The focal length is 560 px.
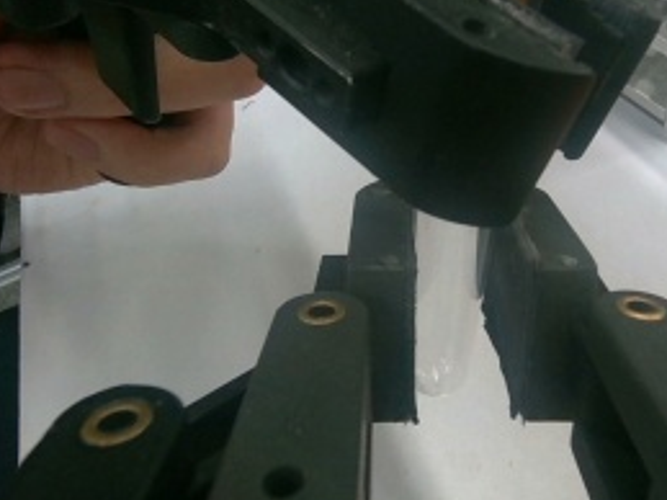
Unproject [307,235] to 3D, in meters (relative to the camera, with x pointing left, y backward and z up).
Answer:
(0.010, -0.251, 0.006)

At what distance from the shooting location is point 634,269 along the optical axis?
0.658ft

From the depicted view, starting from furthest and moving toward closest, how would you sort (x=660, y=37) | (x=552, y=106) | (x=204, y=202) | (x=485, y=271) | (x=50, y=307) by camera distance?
(x=204, y=202) → (x=50, y=307) → (x=660, y=37) → (x=485, y=271) → (x=552, y=106)

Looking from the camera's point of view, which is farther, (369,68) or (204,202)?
(204,202)

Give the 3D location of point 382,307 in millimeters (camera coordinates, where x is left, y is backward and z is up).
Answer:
(-7, -77, -8)

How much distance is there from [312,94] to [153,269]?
0.20 m

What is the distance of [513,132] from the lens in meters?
0.06

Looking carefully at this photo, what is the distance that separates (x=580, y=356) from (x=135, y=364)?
0.627 ft

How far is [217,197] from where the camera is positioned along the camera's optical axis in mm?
280

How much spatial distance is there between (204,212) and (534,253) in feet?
0.72

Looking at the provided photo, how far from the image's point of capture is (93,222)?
0.29m

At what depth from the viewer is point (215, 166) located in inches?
6.29

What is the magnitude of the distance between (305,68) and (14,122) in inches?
4.75

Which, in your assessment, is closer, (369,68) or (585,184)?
(369,68)

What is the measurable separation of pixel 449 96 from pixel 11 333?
309 millimetres

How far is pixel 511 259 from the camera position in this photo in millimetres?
82

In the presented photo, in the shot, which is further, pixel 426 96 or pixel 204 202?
pixel 204 202

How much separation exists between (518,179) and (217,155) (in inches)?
4.29

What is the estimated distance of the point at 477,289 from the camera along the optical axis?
93 mm

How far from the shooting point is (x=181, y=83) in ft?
0.44

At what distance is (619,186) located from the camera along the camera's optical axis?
226 millimetres

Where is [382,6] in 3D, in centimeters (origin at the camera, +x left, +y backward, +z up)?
(-0.6, -6.2, 2.8)

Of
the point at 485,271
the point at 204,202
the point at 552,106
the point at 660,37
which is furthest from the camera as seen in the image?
the point at 204,202
